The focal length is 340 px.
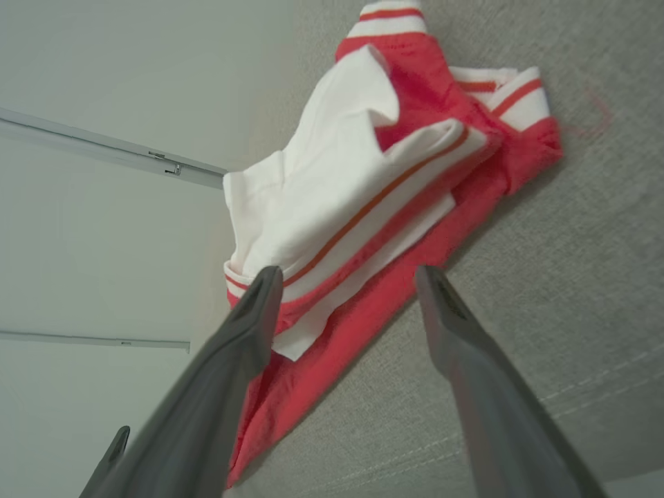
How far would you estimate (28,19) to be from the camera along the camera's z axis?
52.9 centimetres

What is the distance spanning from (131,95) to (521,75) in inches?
30.62

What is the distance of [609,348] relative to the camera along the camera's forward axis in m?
0.103

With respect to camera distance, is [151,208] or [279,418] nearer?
[279,418]

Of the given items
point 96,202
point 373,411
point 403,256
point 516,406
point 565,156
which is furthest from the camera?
point 96,202

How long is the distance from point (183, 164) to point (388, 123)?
0.822 metres

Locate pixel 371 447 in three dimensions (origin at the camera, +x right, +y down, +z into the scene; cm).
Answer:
(2.3, 11.4, 19.5)

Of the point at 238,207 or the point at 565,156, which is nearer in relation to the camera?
the point at 565,156

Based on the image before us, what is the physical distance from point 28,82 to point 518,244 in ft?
2.726

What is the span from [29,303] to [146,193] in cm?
54.2

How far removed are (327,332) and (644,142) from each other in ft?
0.501

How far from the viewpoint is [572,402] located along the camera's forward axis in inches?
4.52

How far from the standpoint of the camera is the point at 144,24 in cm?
59.5

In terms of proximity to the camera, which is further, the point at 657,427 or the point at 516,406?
the point at 657,427

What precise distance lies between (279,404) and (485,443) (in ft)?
0.638

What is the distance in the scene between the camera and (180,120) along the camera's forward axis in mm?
754

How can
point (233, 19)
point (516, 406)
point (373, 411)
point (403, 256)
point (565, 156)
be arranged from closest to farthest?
point (516, 406) < point (565, 156) < point (403, 256) < point (373, 411) < point (233, 19)

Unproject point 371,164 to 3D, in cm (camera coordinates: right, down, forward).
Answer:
(1.2, -2.6, 10.5)

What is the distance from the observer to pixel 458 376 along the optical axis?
0.074 meters

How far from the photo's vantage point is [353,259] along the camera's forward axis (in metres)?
0.145

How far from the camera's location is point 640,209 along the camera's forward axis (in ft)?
0.294

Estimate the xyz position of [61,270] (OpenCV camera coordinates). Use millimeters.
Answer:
(-747, 60, 938)

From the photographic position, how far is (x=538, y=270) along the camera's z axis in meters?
0.112
